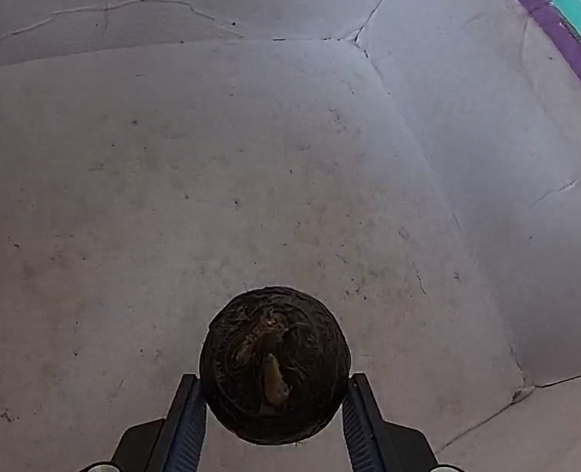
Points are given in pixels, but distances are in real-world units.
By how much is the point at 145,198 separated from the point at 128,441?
0.409 feet

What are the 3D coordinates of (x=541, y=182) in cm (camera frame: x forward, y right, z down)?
(21.0, 12.5, -2.9)

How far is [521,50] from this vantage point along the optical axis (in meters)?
0.203

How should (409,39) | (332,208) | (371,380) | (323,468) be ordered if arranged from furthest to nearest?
(409,39) → (332,208) → (371,380) → (323,468)

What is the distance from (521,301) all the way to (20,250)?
23.8 cm

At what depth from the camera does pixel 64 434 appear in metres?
0.141

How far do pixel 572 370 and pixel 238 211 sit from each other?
7.12 inches

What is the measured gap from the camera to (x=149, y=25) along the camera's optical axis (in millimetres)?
222

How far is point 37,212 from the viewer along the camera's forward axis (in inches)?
6.81

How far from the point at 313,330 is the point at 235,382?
0.074ft

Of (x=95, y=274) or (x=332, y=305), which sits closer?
(x=95, y=274)

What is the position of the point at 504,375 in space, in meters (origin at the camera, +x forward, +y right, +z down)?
(0.221, 0.113, 0.071)

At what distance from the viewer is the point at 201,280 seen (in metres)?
0.187

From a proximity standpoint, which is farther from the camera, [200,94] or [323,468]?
[200,94]

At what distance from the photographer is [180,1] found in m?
0.218

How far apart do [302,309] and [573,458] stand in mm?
101

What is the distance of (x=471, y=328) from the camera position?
8.87 inches

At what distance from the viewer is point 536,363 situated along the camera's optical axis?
0.218 m

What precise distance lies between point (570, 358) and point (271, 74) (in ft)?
0.714

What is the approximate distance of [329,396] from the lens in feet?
0.353

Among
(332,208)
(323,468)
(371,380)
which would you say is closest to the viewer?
(323,468)

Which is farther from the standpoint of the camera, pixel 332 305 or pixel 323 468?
pixel 332 305

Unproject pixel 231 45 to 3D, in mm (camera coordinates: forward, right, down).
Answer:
(252, -33, -109)
